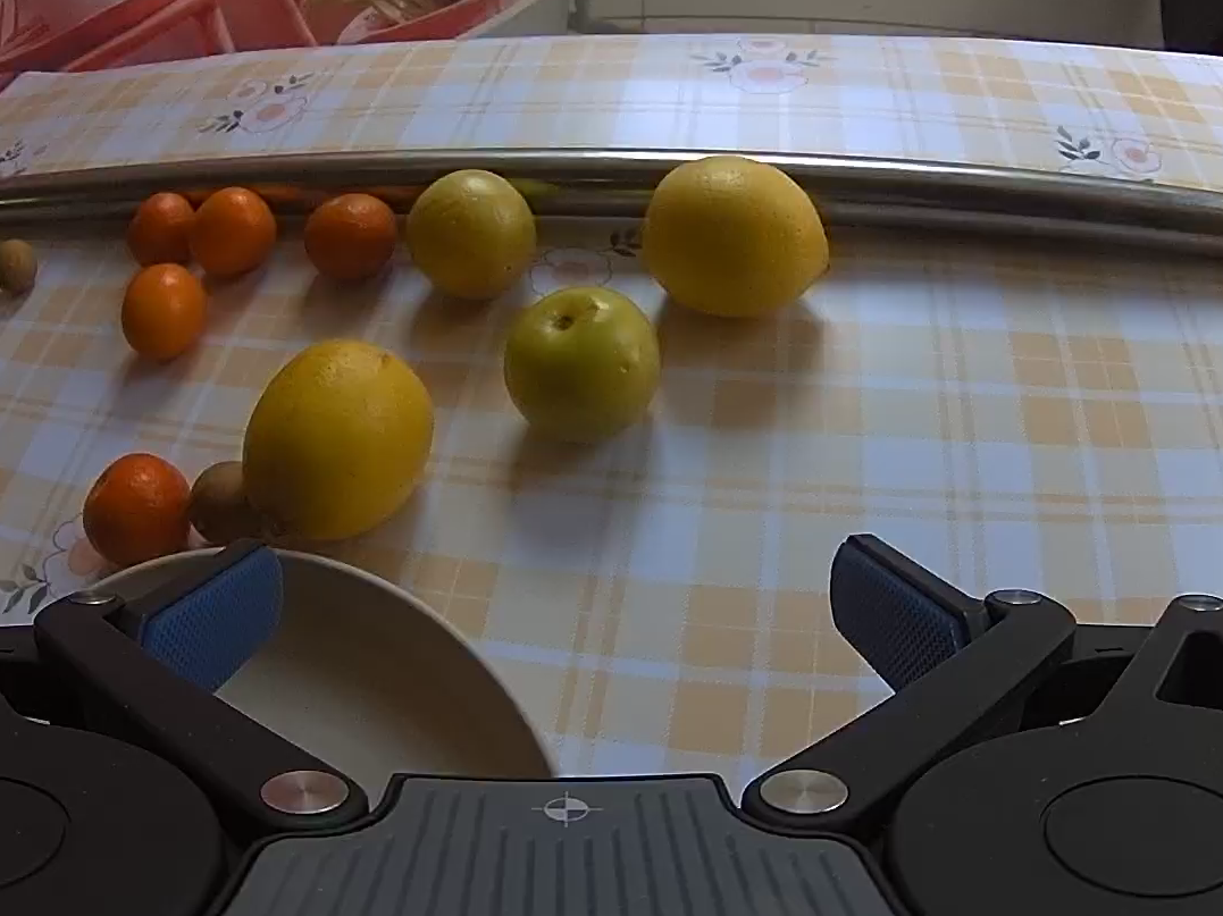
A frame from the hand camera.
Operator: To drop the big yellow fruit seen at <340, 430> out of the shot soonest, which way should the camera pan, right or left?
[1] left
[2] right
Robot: [2] right
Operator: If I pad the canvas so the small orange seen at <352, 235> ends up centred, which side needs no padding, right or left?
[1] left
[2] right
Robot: [2] right
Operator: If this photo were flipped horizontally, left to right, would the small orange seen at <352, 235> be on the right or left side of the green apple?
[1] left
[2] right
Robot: [2] right
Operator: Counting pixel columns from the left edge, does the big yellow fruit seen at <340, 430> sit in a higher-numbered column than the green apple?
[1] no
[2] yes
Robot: [1] no
